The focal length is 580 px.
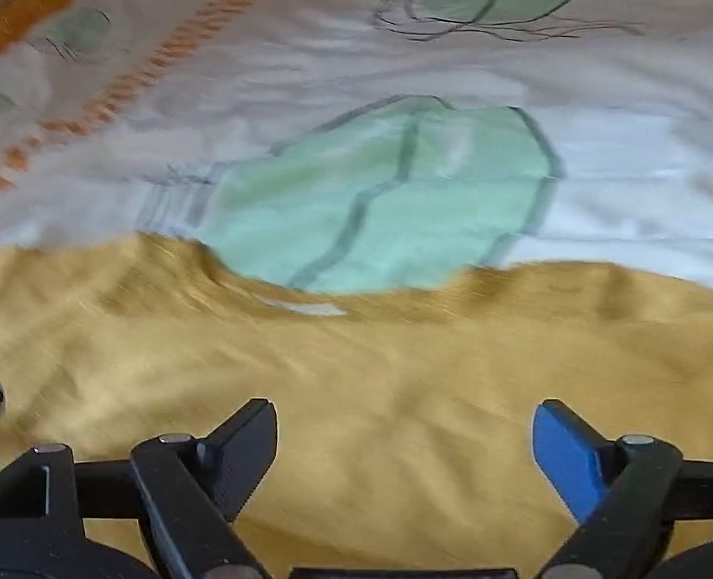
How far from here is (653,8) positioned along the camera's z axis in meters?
0.57

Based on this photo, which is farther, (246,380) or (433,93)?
(433,93)

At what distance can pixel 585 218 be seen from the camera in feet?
0.96

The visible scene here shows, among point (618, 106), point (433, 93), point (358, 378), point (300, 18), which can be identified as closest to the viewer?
point (358, 378)

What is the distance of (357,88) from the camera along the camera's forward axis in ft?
1.59

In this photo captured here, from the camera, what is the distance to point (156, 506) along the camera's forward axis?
7.3 centimetres

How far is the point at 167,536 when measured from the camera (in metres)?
0.07

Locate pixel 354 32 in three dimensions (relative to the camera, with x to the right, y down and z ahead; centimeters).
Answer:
(-0.7, -31.2, 65.4)

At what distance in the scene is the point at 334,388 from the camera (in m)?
0.23

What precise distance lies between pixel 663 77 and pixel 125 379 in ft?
1.49

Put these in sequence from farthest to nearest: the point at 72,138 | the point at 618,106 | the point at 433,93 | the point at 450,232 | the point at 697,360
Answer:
1. the point at 72,138
2. the point at 433,93
3. the point at 618,106
4. the point at 450,232
5. the point at 697,360

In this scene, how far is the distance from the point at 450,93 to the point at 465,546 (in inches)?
14.18

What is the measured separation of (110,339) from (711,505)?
282 mm

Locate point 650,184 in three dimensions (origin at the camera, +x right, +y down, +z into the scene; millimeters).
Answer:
(168, -60, 296)

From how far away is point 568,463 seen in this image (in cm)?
10.4

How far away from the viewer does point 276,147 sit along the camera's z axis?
0.43 m

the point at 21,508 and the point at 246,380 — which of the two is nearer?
the point at 21,508

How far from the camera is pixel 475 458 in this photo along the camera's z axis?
192 mm

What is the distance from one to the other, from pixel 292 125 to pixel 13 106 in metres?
0.47

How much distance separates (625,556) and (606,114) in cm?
37.4

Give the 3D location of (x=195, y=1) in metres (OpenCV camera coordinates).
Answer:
(-0.279, -0.480, 0.858)

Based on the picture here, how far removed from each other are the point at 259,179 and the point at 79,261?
5.50 inches

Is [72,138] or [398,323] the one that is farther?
[72,138]
